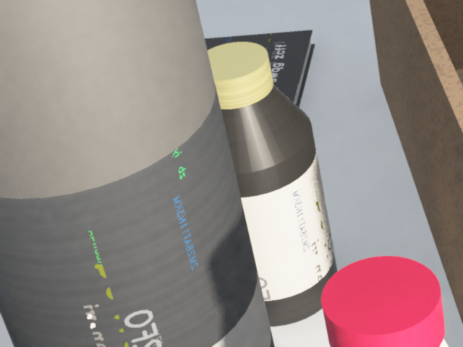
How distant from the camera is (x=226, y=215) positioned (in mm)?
361

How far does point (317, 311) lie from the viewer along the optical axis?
496 millimetres

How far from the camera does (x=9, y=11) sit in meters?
0.291

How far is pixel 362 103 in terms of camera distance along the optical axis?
630mm

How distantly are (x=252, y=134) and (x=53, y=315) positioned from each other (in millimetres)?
130

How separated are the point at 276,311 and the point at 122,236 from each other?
0.169 metres

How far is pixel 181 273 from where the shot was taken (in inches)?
13.76

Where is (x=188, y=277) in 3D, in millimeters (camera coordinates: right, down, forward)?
(-13, 32, 352)

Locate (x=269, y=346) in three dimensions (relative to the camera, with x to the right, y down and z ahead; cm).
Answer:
(1.3, 6.1, 40.5)

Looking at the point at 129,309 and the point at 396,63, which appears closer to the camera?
the point at 129,309

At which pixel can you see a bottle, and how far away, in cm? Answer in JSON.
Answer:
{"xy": [275, 182], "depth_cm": 45.4}

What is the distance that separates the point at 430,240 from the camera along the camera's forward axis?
52.2cm

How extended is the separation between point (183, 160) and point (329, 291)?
6.6 centimetres

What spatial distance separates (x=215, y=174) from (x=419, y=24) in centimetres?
12.9

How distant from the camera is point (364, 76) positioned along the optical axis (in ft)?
2.141

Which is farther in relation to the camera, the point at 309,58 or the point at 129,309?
the point at 309,58

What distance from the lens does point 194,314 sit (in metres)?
0.359

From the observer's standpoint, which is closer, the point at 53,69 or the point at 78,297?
the point at 53,69
